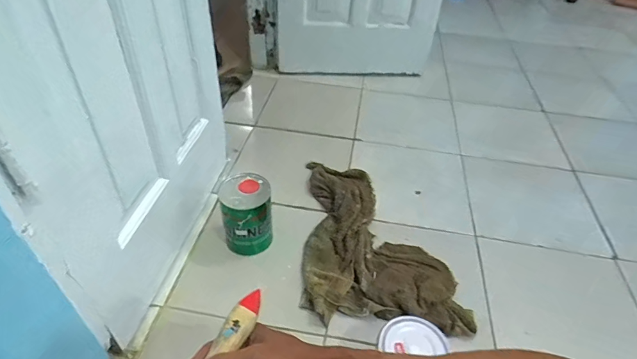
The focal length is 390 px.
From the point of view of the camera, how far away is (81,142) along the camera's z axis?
1.562ft

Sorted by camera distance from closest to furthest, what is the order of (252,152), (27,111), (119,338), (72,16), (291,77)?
(27,111), (72,16), (119,338), (252,152), (291,77)

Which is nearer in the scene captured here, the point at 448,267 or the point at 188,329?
the point at 188,329

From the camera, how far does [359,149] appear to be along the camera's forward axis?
1085 millimetres

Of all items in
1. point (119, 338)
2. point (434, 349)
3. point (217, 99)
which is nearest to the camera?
point (434, 349)

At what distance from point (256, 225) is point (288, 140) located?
447mm

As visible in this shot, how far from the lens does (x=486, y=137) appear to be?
125.3cm

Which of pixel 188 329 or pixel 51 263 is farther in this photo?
pixel 188 329

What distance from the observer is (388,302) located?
0.712m

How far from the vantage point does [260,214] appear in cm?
74.2

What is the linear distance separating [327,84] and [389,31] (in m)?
0.269

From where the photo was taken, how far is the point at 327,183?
0.921 metres

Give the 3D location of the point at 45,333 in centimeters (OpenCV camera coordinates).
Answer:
(-29.8, 16.8, 43.0)

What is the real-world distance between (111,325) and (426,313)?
0.517 metres

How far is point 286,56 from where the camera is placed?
1352 millimetres

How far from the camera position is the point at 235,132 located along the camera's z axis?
3.699 feet

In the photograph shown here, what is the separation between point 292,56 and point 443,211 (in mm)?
736

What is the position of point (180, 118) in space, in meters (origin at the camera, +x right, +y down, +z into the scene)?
(-0.257, -0.114, 0.733)

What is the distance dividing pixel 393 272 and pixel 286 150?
543mm

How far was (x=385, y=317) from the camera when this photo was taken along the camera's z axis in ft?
2.305

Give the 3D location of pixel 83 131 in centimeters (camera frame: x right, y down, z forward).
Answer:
(-28.3, -5.8, 47.5)

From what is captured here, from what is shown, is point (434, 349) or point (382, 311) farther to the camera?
point (382, 311)

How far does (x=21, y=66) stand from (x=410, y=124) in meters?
1.101
